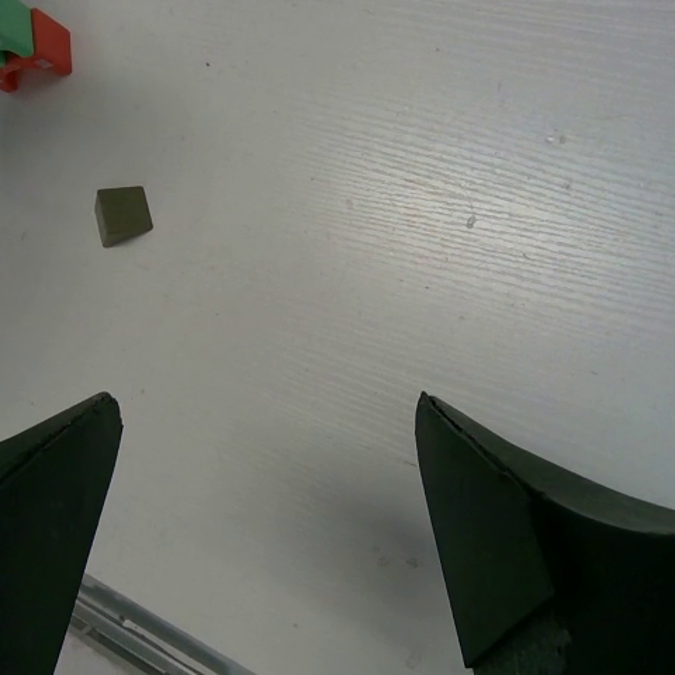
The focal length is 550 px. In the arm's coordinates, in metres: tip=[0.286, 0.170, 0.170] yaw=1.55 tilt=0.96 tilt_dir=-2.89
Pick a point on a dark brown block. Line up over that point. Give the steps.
Dark brown block: pixel (123, 207)
Spot straight below the gripper: (384, 384)
Gap right in the image ~ -0.159 m
Gap up in the image ~ 0.108 m
Image right, in the arm's axes = (cos(yaw), sin(yaw)) = (cos(1.55), sin(1.55)) = (0.021, 1.000)
Image up, in the arm's axes = (-sin(yaw), cos(yaw)) = (-1.000, 0.021)
Move = gap right * image right + gap up * image up = -0.159 * (0.021, 1.000) + 0.108 * (-1.000, 0.021) = (-0.111, -0.157) m
Goal = tip + move = (0.286, 0.170) + (-0.111, -0.157) = (0.175, 0.013) m
Length of the move = sqrt((-0.111)**2 + (-0.157)**2) = 0.192 m
Already lined up (within 0.02 m)? 0.192 >= 0.02, so no
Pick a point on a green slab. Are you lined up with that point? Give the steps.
Green slab: pixel (10, 27)
Spot straight below the gripper: (384, 384)
Gap right in the image ~ -0.210 m
Gap up in the image ~ 0.210 m
Image right, in the arm's axes = (cos(yaw), sin(yaw)) = (cos(1.55), sin(1.55)) = (0.021, 1.000)
Image up, in the arm's axes = (-sin(yaw), cos(yaw)) = (-1.000, 0.021)
Move = gap right * image right + gap up * image up = -0.210 * (0.021, 1.000) + 0.210 * (-1.000, 0.021) = (-0.214, -0.206) m
Goal = tip + move = (0.286, 0.170) + (-0.214, -0.206) = (0.072, -0.036) m
Length of the move = sqrt((-0.214)**2 + (-0.206)**2) = 0.297 m
Lined up (within 0.02 m)? 0.297 >= 0.02, so no
